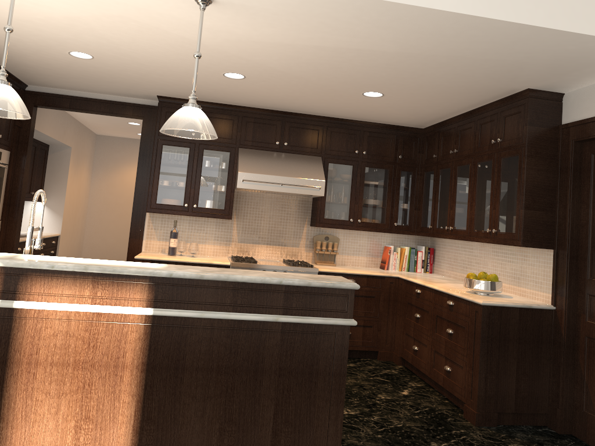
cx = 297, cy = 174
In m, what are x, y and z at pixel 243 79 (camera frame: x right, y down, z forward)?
(-0.48, -0.84, 4.56)

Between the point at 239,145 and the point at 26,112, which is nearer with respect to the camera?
the point at 26,112

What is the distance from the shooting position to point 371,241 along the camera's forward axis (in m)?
6.13

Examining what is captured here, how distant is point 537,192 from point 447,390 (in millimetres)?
1788

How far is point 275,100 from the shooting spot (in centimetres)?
523

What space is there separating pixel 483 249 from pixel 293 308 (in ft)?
10.1

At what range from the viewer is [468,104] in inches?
187

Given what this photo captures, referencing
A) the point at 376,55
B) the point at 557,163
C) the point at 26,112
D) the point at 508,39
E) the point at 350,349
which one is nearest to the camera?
the point at 26,112

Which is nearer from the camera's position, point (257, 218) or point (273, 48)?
point (273, 48)

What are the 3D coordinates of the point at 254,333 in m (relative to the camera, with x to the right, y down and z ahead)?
(-0.22, 0.79, 2.56)

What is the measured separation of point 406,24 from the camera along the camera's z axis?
302cm

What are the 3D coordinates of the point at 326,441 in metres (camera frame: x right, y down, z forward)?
(0.14, 1.34, 2.58)

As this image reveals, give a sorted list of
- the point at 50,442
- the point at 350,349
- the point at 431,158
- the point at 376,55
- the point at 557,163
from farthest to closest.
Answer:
the point at 431,158, the point at 350,349, the point at 557,163, the point at 376,55, the point at 50,442

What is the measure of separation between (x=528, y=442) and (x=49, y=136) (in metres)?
5.98

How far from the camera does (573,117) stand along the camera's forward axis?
157 inches

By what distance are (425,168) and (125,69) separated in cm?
339

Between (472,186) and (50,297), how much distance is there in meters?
3.72

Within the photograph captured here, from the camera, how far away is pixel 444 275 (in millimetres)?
5805

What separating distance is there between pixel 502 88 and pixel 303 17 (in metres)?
1.97

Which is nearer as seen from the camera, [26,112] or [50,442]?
[50,442]

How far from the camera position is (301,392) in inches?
102

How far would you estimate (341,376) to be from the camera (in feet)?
8.57

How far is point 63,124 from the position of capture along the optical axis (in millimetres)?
6939
